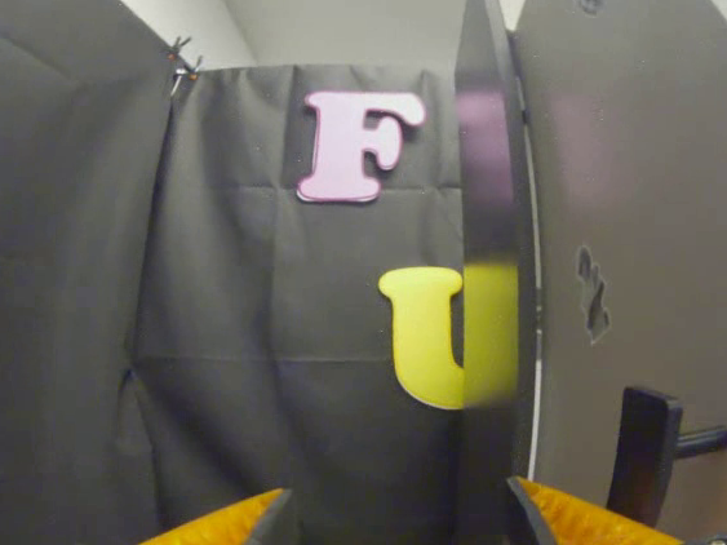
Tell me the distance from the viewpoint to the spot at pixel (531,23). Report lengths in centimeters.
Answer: Roughly 31.1 centimeters.
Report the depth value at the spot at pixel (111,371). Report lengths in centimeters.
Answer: The camera is 68.9 centimeters from the spot at pixel (111,371).
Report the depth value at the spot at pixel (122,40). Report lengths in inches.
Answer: 28.0 inches from the camera.
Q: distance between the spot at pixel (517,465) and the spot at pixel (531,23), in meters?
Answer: Looks like 0.467 meters.
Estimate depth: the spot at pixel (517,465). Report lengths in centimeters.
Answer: The spot at pixel (517,465) sits about 29.9 centimeters away.
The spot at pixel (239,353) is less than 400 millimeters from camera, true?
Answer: Nope
